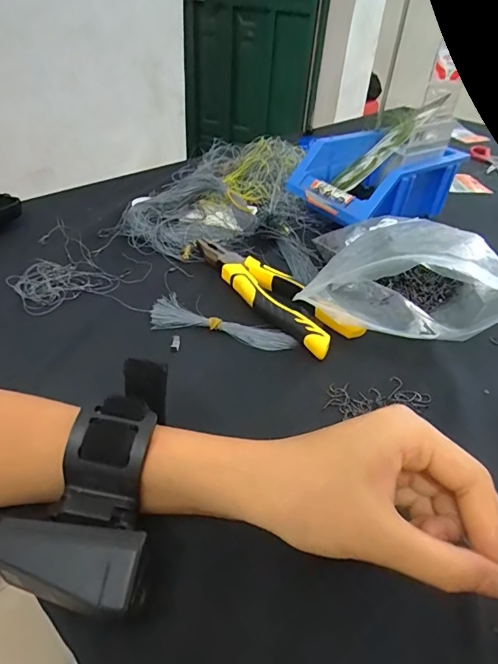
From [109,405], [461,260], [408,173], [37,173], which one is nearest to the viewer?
[109,405]

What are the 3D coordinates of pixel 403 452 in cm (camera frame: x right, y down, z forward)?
(6.6, 5.2, 18.5)

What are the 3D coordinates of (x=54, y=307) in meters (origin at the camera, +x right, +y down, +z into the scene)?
(-0.164, -0.021, 0.364)

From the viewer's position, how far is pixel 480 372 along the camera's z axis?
1.102 feet

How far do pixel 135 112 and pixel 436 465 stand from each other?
1552 millimetres

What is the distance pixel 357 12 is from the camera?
1.927 metres

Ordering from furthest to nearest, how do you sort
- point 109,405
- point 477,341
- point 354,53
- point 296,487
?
point 354,53 > point 477,341 > point 109,405 > point 296,487

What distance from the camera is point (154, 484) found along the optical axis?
0.644 feet

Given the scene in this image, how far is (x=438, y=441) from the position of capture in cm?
18.8

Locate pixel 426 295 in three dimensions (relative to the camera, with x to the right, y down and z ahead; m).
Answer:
(0.168, -0.035, 0.406)

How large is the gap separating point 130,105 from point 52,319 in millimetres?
1312

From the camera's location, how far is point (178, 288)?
392mm

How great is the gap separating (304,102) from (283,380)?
7.465 ft

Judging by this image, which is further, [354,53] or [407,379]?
[354,53]

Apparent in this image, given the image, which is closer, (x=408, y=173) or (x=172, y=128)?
(x=408, y=173)

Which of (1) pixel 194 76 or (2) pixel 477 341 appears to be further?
(1) pixel 194 76

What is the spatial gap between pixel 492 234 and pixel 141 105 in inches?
50.06

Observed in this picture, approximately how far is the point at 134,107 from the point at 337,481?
153.9cm

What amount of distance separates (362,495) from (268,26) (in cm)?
235.3

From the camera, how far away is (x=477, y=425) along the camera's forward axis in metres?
0.303

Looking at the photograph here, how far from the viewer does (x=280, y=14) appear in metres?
1.955

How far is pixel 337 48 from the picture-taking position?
6.644 ft

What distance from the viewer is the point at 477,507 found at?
183 mm
